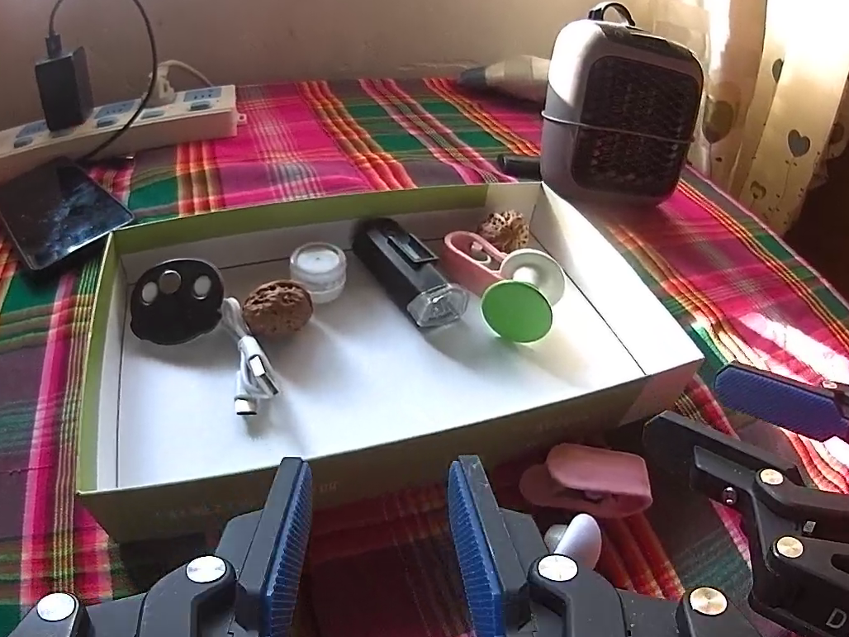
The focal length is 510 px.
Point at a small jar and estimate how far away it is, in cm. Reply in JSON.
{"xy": [320, 270], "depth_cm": 23.3}
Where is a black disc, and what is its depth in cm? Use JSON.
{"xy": [175, 301], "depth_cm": 21.4}
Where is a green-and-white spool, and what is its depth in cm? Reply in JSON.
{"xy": [524, 297], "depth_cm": 21.6}
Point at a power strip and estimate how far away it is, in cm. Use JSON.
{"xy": [103, 125], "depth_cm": 35.1}
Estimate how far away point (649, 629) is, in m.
0.064
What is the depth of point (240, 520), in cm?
9.5
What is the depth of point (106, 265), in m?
0.204
